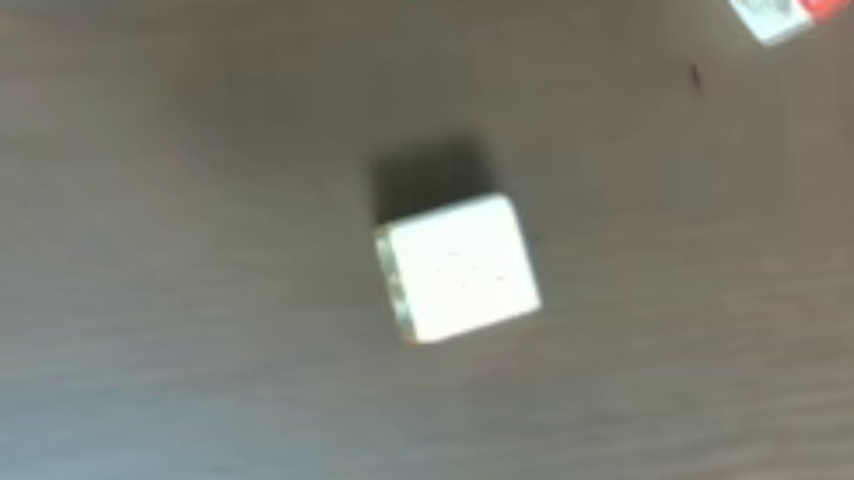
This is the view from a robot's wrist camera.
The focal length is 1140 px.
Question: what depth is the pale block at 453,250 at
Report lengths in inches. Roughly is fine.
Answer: 11 inches

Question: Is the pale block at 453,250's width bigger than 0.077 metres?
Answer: no

